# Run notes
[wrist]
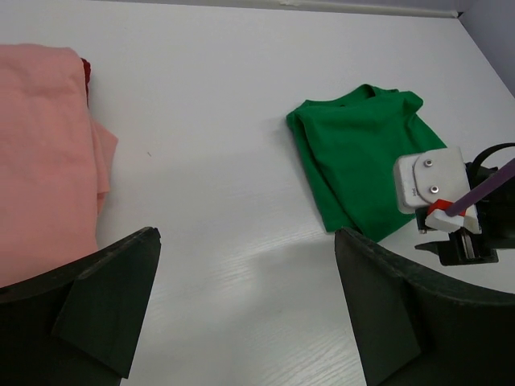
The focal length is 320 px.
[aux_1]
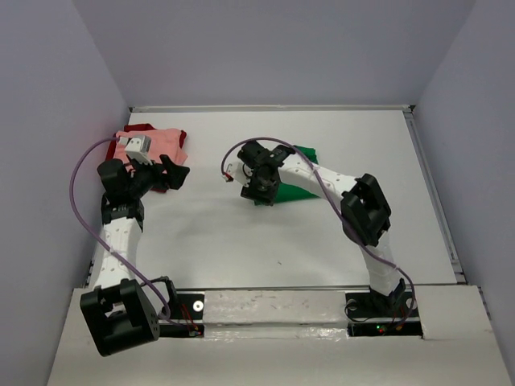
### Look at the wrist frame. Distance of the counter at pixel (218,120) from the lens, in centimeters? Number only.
40.8

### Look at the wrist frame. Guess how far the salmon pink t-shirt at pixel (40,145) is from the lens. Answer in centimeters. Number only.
26.0

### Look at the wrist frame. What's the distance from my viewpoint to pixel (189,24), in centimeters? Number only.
45.8

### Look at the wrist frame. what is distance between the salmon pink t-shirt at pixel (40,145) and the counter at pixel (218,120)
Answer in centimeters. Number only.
20.4

